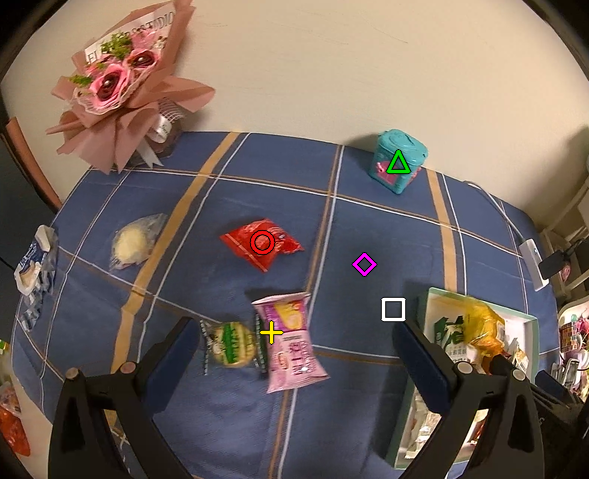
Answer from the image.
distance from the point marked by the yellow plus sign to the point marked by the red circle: 0.10m
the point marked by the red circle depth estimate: 0.26m
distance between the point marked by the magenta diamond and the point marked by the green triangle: 0.17m
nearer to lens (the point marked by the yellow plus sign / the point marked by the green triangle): The point marked by the yellow plus sign
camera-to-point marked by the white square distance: 0.26m
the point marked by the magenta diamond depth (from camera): 0.29m
